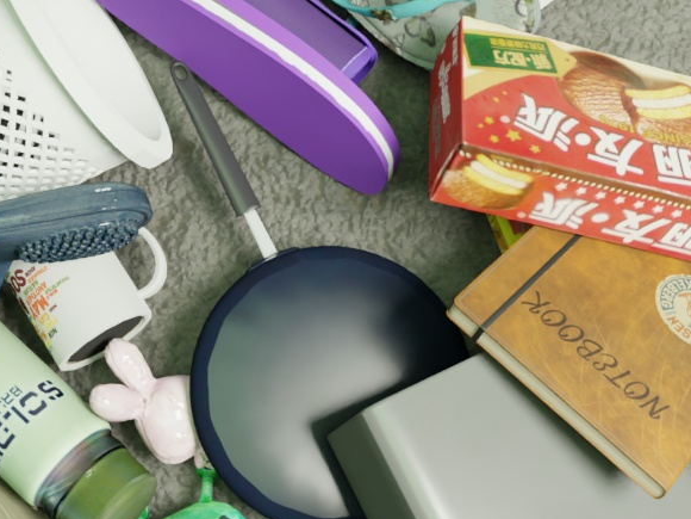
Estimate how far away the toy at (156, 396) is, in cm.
75.8
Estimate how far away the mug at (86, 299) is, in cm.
77.2
